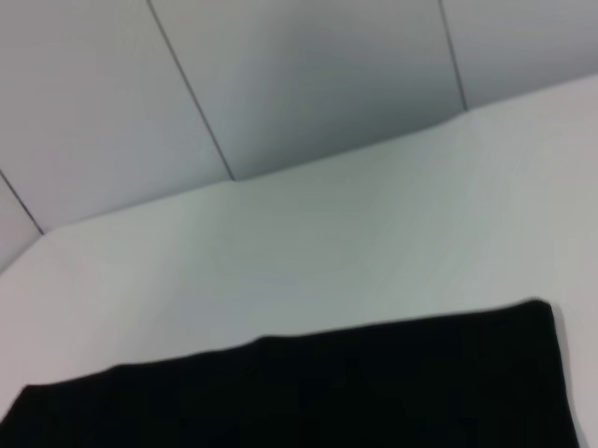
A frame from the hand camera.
The actual distance between point column 232, row 333 and point column 45, row 247 is close to 587 mm.
A straight line from point column 522, row 69 to point column 320, row 64 would be 267 mm long.
The camera sees point column 45, row 247 at a depth of 990 mm.
Measured from the camera, point column 522, row 69 is 750 mm away.
Measured from the camera, the farther of point column 308, row 111 and point column 576, row 321 is point column 308, row 111.
Point column 320, row 64 has a depth from the camera of 786 mm.
By my estimate, point column 232, row 333 is 547 mm from the camera.
The depth at point column 181, row 161 is 918 mm.
